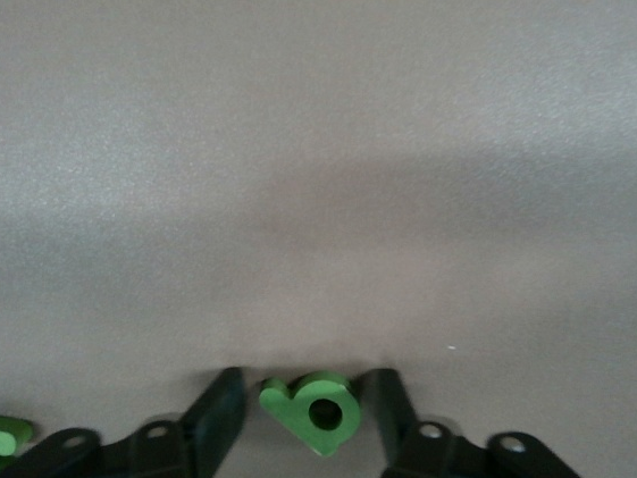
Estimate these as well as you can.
**Give me the range from the camera to the spot at pixel (175,36). (Unit: centimeters) Tell me briefly.**
Somewhere near 13.9 cm.

**In this picture, how far from the camera is the spot at pixel (636,257)? (Unit: centimeters) Tell me briefly.**
Roughly 14.0 cm from the viewpoint.

**At what distance from the camera does the spot at pixel (412,282) appear? (Unit: centimeters) Tell me briefly.**
Looks like 14.5 cm.

**depth from camera for the spot at pixel (529,122)
(Unit: centimeters) Tell me briefly.**
Looks like 13.7 cm.

